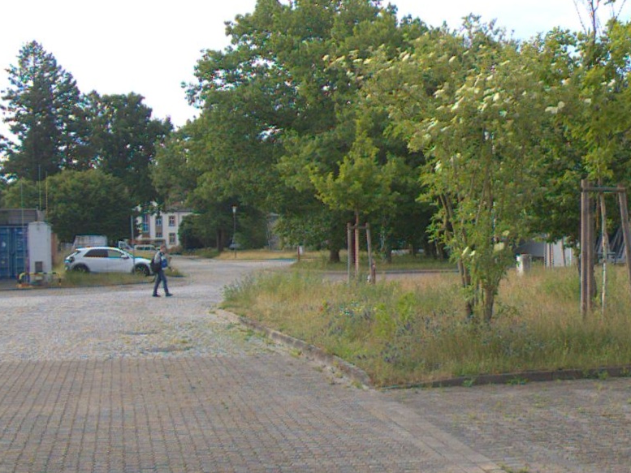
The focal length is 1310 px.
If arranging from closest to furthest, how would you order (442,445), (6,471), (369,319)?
(6,471)
(442,445)
(369,319)

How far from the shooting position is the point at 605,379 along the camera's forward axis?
48.3ft

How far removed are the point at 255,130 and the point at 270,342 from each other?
188 ft

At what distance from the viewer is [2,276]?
207 ft

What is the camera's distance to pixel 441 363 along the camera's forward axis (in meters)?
15.4

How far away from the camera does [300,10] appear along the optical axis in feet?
259

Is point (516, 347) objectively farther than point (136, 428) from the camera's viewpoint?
Yes

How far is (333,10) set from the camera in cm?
7873

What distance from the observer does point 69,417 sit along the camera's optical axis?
13.0 metres

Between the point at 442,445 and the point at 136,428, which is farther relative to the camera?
the point at 136,428

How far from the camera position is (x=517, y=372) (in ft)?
48.6

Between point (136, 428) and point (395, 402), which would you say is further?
point (395, 402)

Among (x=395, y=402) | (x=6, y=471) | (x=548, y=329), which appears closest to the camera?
(x=6, y=471)

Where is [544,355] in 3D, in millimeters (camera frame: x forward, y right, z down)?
(15358, 2711, 1350)

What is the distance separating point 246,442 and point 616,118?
8085 mm

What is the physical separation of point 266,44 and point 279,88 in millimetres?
4042

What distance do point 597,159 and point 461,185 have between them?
7.59ft

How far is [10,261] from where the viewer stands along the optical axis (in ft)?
207

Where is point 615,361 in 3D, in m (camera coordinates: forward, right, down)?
(15.06, 3.49, 1.39)

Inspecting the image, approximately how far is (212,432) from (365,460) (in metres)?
2.01

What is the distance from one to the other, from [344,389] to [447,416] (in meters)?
2.59

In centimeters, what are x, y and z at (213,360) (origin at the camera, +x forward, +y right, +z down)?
(1871, -143, 167)

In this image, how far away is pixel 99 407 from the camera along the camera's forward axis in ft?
45.5
